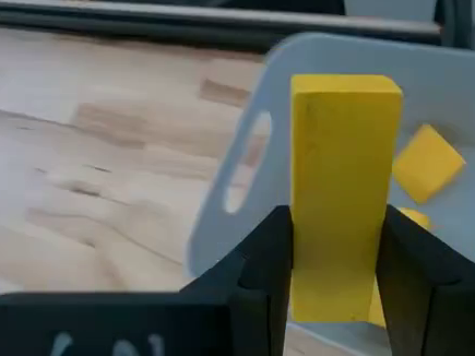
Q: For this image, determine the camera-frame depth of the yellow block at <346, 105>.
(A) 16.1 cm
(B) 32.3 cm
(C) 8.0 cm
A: (C) 8.0 cm
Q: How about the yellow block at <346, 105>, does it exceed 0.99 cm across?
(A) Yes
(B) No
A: (A) Yes
